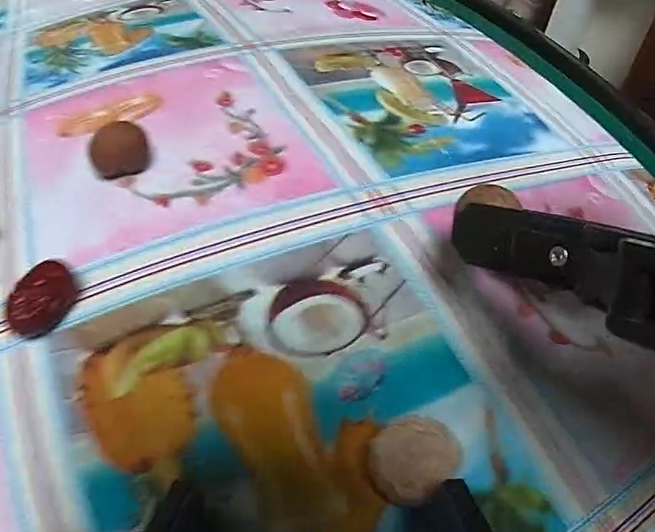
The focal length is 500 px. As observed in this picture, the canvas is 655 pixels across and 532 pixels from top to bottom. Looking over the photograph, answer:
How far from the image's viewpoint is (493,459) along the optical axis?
0.13 metres

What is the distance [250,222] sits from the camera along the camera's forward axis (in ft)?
0.61

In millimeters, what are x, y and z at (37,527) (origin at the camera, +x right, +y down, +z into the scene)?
(-80, 68, 106)

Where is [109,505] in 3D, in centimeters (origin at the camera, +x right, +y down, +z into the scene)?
(-6.0, 6.2, 11.3)

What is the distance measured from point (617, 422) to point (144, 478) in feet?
0.50

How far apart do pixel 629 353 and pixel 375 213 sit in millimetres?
113

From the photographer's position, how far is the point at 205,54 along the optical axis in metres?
0.27

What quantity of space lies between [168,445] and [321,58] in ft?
0.77

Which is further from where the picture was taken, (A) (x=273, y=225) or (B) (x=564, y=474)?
(A) (x=273, y=225)

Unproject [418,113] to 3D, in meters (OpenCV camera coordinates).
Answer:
(0.047, -0.081, 0.251)

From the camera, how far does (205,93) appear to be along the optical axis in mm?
243

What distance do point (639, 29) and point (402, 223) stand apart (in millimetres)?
1300

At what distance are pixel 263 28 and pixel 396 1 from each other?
0.13 m

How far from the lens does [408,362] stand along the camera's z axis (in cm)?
15.4

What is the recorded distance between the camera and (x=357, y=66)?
0.28 meters

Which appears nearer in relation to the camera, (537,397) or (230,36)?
(537,397)

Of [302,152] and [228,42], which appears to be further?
[228,42]

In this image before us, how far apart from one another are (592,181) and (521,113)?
6.0 centimetres

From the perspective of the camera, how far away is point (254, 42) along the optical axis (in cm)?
28.8

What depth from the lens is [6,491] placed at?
0.363 feet

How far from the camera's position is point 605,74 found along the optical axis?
1.16 metres

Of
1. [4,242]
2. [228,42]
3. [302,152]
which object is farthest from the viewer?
[228,42]

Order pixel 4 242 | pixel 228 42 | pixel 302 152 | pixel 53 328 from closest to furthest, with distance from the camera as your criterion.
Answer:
pixel 53 328 < pixel 4 242 < pixel 302 152 < pixel 228 42
